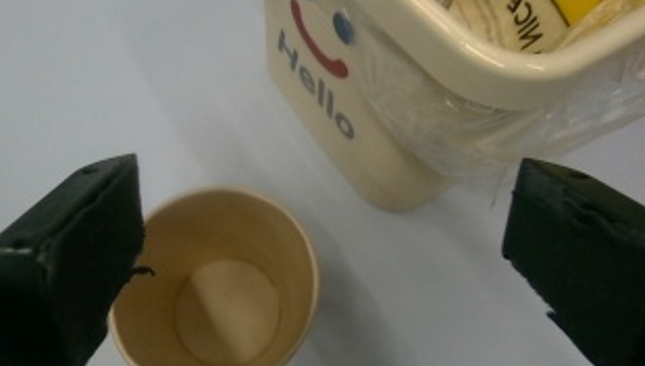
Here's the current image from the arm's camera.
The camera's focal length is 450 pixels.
Query: Looking at this photo, what's the depth of the cup @ (217, 308)? Answer "missing" if you can't see it.
Result: Somewhere near 230 mm.
Query: Find any tub and give the pixel. Answer "missing" if you can't see it.
Result: (400, 67)
